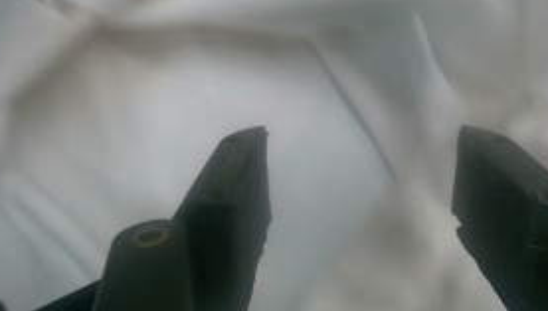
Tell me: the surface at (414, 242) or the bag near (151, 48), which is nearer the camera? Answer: surface at (414, 242)
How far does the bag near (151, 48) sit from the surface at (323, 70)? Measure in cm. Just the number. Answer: 7.6
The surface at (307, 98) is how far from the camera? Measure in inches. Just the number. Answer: 7.3
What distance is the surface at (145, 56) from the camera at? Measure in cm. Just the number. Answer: 19.2
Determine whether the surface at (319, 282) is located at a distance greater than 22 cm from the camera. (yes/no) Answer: No
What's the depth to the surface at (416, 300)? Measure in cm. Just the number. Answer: 15.2
